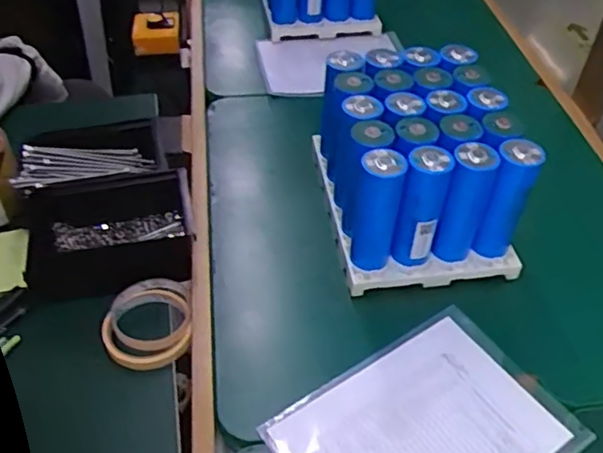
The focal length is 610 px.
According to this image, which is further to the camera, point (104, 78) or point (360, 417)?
point (104, 78)

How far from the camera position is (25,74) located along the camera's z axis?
970 mm

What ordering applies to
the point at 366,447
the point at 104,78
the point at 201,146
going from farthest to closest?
the point at 104,78 > the point at 201,146 > the point at 366,447

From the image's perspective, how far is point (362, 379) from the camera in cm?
54.2

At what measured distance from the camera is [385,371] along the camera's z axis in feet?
1.806

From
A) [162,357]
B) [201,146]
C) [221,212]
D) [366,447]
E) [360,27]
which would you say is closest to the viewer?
[366,447]

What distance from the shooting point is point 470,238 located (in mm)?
604

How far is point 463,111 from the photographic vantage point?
0.595 m

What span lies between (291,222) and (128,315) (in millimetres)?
203

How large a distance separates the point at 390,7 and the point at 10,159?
97.0 centimetres

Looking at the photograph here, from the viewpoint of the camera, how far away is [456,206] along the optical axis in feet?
1.837

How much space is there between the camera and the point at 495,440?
0.511 meters

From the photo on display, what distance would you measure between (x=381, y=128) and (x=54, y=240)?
1.257 feet

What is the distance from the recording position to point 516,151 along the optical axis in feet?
1.796

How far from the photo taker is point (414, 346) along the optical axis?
57.2cm

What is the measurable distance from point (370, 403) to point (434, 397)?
59 mm

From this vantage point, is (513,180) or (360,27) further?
(360,27)

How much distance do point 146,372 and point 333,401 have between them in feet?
0.652

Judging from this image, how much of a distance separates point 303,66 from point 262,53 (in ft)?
0.229

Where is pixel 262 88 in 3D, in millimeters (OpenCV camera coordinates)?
(-57, -202, 898)

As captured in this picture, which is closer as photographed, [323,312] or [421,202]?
[421,202]

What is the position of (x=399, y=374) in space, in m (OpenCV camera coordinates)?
(0.088, 0.133, 0.549)

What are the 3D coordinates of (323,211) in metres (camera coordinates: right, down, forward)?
(0.025, -0.017, 0.704)
